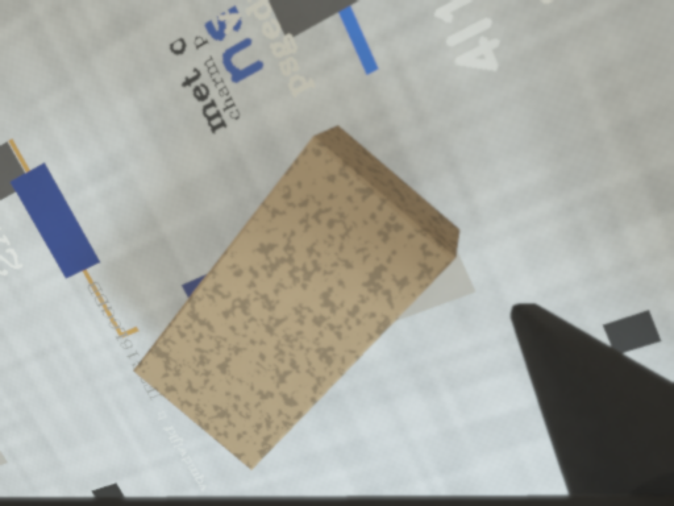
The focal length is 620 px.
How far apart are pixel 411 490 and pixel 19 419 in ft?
0.421

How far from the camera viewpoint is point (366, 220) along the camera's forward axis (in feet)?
0.432

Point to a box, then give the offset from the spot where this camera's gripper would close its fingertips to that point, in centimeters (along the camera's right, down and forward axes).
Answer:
(299,295), offset (0.9, -0.1, 1.6)

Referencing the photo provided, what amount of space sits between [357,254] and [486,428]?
0.221 feet

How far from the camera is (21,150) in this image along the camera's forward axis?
174 millimetres

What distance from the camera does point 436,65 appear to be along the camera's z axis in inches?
5.65

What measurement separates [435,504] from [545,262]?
0.286ft

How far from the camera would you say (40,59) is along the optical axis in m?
0.165

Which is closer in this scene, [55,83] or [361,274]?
[361,274]

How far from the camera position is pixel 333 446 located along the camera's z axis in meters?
0.180

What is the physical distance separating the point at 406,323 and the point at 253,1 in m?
0.088

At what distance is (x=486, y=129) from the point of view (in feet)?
0.477

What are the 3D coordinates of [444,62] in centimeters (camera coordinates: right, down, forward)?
(2.5, -4.4, 14.3)

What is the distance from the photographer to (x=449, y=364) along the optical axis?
16.4 cm

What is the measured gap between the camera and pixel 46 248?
18.2cm

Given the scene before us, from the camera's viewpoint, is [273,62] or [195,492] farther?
[195,492]

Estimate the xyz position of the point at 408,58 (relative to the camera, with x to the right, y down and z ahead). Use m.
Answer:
(0.017, -0.045, 0.145)
